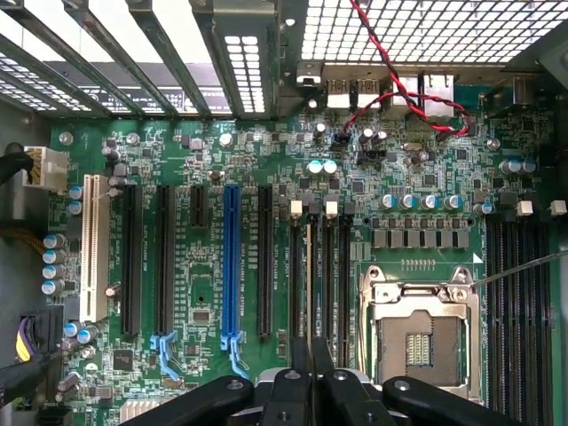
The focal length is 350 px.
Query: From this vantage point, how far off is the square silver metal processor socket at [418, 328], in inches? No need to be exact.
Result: 8
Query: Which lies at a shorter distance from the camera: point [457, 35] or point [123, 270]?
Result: point [457, 35]
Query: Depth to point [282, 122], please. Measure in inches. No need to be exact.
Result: 9
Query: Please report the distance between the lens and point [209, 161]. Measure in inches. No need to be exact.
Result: 9
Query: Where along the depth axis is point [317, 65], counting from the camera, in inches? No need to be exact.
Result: 7
